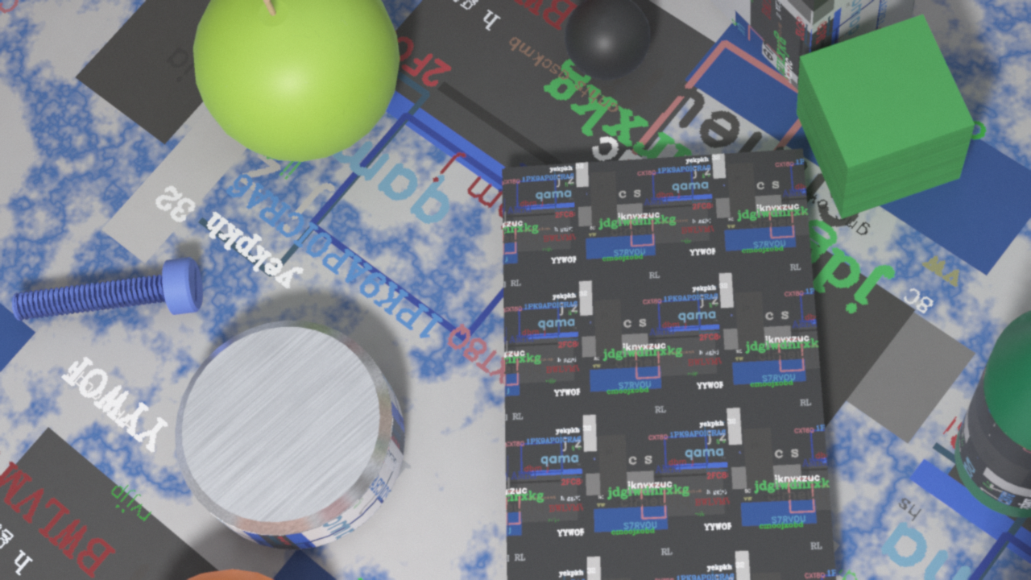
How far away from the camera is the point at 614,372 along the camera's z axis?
0.676 m

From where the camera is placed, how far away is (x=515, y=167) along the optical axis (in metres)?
0.711

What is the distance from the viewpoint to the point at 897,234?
0.697 meters

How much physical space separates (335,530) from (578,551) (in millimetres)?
93

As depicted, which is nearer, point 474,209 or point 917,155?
point 917,155

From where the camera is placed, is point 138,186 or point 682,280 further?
point 138,186

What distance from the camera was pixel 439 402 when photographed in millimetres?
696

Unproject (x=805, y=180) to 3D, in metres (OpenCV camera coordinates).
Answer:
(0.115, -0.043, 0.693)

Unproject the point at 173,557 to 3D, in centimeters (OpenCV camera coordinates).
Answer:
(-13.5, 10.5, 68.8)

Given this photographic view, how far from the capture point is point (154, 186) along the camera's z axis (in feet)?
2.446

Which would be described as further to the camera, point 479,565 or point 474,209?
point 474,209

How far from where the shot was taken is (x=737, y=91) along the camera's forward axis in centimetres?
72.7

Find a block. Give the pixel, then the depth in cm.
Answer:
[883, 116], 66.1 cm

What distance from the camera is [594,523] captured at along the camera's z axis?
0.656m

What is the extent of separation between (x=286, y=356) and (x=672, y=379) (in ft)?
0.488

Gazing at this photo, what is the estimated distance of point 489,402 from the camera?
694 millimetres

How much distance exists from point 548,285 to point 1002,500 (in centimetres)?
19.0

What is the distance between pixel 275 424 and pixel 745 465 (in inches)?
7.03
